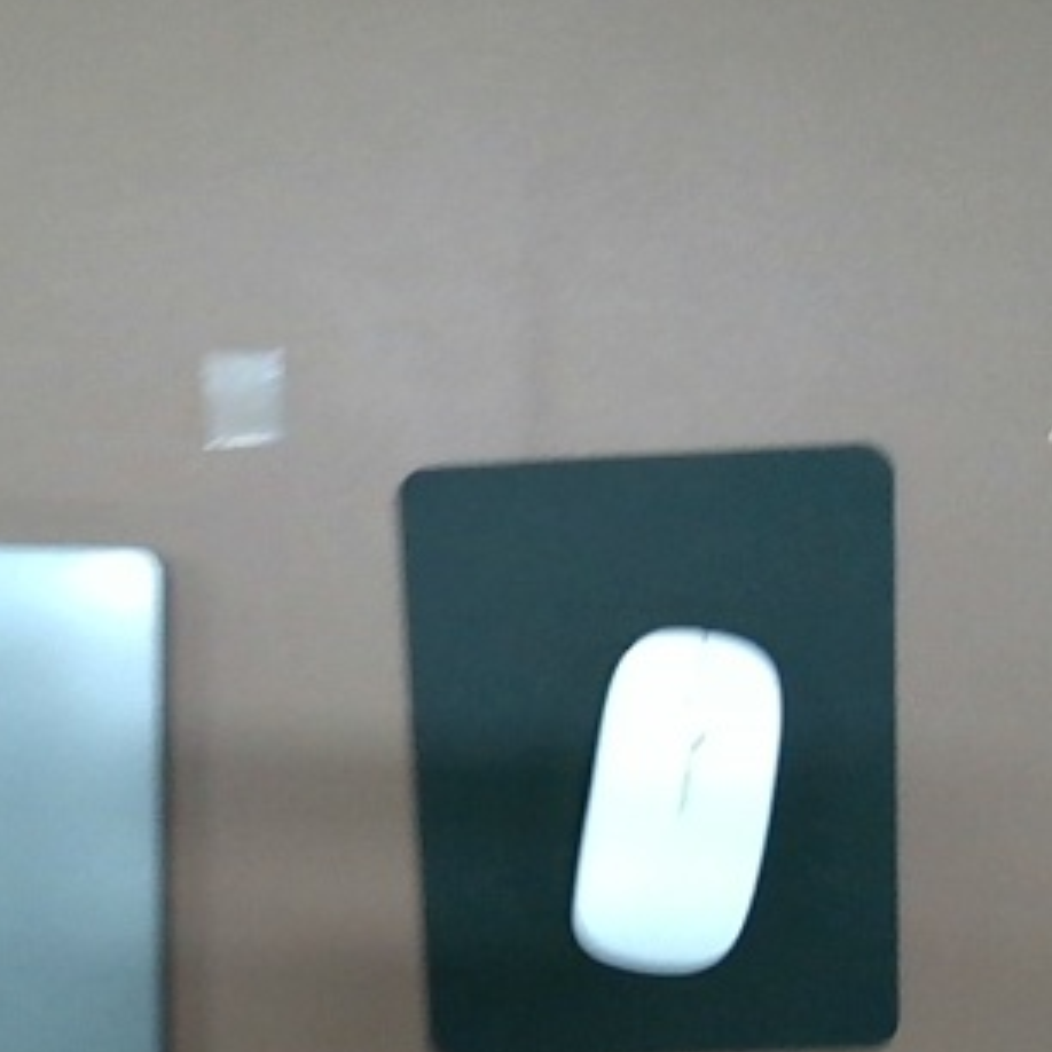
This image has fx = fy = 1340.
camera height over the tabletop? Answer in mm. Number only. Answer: 447
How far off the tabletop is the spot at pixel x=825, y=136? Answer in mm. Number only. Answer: 0
